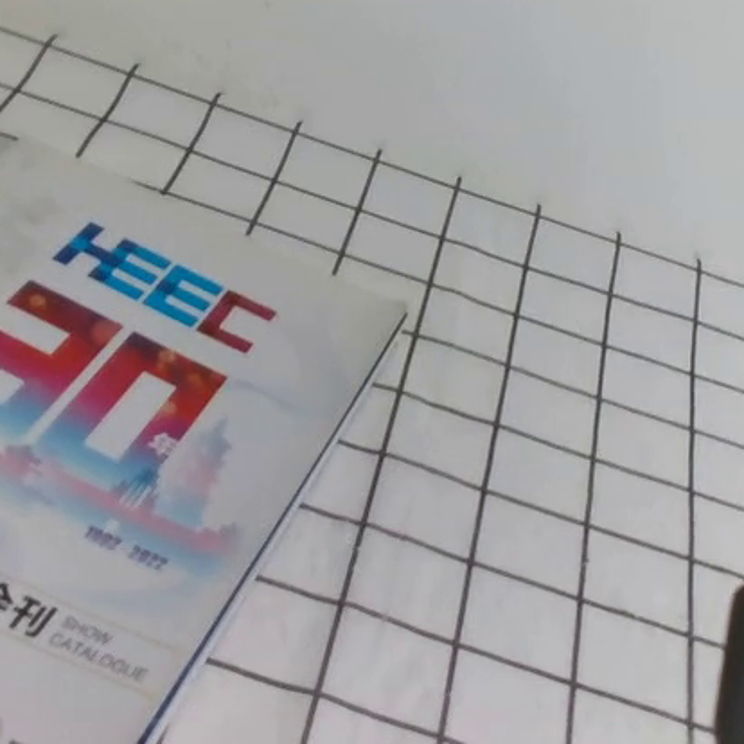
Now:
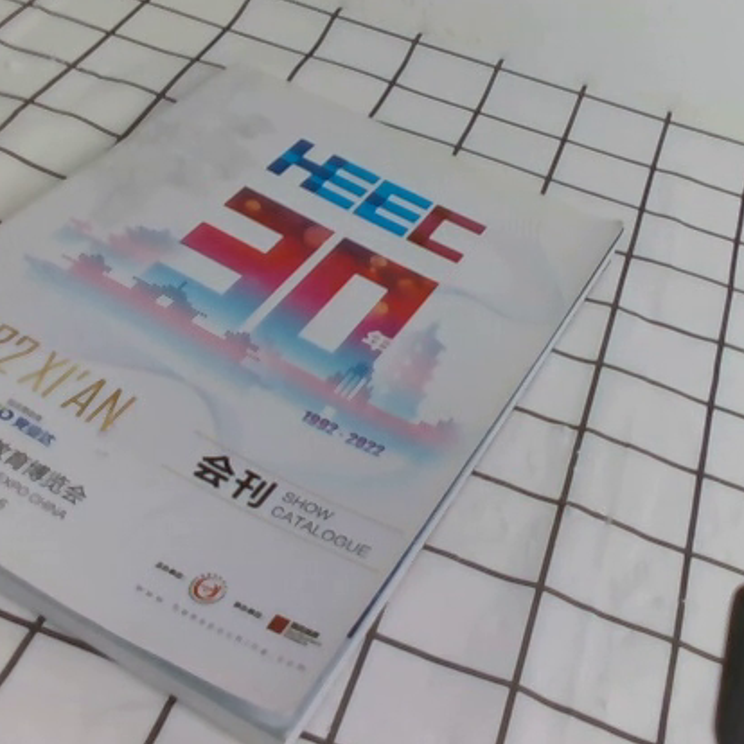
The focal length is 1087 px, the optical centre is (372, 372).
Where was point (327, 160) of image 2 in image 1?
[117, 245]
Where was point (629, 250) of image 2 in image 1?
[416, 329]
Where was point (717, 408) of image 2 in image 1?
[490, 493]
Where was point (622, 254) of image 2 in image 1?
[409, 333]
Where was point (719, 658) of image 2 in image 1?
out of view
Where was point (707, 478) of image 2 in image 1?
[476, 567]
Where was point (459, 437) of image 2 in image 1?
[241, 543]
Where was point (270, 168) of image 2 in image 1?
[57, 257]
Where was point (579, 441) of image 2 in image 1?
[360, 536]
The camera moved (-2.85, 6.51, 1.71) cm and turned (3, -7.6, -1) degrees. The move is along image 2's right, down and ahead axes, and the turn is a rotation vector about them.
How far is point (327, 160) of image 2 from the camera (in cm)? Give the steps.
Same point in image 1: (117, 245)
Lens distortion: small
Without the rotation = (117, 245) rotated by (-3, 7.6, 1) degrees = (268, 302)
Parallax in y = 302 - 160 = 142 px
Pixels from centre = 302 - 372 = -70 px
Depth = (focal length * move down - pixels from centre * move ahead) / parallax = (1087 * 6.51 - (-70) * 1.71) / 142 = (7076.37 - (-119.7)) / 142 = 7196.07 / 142 = 50.7 cm
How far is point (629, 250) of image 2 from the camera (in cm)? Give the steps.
Same point in image 1: (416, 329)
Lens distortion: small
Without the rotation = (416, 329) rotated by (-3, 7.6, 1) degrees = (562, 388)
Parallax in y = 388 - 250 = 138 px
Pixels from centre = 388 - 372 = 16 px
Depth = (focal length * move down - pixels from centre * move ahead) / parallax = (1087 * 6.51 - 16 * 1.71) / 138 = (7076.37 - 27.36) / 138 = 7049.01 / 138 = 51.1 cm
